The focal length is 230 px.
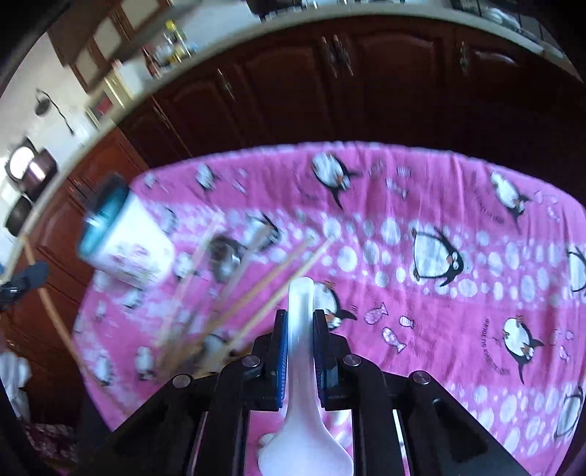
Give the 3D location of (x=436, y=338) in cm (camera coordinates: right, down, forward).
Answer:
(11.3, 6.3, 14.7)

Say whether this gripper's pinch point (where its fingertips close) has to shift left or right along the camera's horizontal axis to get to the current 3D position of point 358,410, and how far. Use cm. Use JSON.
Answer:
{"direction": "right", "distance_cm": 1.7}

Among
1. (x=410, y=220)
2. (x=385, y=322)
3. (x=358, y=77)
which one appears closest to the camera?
(x=385, y=322)

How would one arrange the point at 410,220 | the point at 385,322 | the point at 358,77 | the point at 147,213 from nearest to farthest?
1. the point at 385,322
2. the point at 410,220
3. the point at 147,213
4. the point at 358,77

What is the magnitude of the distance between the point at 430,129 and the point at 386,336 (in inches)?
31.61

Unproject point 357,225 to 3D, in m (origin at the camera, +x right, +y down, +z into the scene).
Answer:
(0.062, -0.035, 0.216)

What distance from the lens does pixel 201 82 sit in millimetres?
621

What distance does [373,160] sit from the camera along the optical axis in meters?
0.20

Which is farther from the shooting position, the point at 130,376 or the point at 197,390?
the point at 130,376

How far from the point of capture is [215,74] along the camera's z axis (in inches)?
23.22

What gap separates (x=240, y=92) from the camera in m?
0.66

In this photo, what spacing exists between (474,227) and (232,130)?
960mm

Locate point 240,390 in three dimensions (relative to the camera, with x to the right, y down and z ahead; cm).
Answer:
(-1.7, 4.0, 6.0)

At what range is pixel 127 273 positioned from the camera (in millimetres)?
235

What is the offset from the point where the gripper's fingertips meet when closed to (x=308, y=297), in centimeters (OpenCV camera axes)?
(0.7, -1.4, 0.4)

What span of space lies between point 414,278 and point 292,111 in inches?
31.01

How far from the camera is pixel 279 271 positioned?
22.6 cm

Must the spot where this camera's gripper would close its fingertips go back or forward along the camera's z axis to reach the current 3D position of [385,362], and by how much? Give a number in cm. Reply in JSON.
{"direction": "forward", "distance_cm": 2.3}

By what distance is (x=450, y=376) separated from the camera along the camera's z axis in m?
0.13

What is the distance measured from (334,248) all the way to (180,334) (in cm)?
19.3

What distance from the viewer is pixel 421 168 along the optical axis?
180 millimetres

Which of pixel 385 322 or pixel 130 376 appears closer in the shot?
pixel 385 322

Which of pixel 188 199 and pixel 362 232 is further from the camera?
pixel 188 199

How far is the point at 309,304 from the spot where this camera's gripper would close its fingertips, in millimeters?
13

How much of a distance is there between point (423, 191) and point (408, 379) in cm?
17.6

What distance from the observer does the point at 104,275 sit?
311mm

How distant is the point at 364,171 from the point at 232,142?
88.6 centimetres
